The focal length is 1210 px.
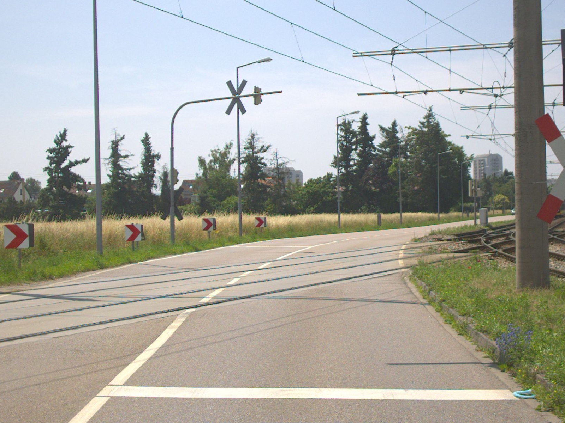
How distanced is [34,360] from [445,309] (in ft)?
22.4

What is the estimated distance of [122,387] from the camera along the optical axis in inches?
385

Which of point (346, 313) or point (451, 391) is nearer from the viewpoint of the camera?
point (451, 391)

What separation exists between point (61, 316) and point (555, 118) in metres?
6.81

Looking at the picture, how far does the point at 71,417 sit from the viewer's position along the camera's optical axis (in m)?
8.50

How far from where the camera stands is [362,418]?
8.52 m

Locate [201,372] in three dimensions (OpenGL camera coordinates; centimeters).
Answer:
(-71, -141, -1066)

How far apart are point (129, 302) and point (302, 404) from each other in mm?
9426

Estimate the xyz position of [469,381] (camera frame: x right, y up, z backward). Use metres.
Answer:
(1.57, -1.43, -10.22)

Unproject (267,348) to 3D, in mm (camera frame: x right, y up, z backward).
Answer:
(-151, -1398, -12416)

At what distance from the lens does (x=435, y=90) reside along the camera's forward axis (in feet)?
148

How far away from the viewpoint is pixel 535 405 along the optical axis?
9.14 m

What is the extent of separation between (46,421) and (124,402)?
0.89 m

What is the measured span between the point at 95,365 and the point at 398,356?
2.93 meters

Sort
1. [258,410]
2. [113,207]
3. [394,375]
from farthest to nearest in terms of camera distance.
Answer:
[113,207]
[394,375]
[258,410]

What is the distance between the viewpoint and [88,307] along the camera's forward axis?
1738 centimetres

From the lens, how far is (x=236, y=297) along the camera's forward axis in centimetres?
1891

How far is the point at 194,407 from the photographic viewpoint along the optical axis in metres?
8.80

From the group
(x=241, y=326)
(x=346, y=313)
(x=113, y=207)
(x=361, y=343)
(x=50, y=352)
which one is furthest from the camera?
(x=113, y=207)

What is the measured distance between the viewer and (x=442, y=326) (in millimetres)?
14559

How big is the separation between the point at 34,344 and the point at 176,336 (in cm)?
162

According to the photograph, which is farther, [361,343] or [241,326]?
[241,326]

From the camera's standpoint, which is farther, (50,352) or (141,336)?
(141,336)
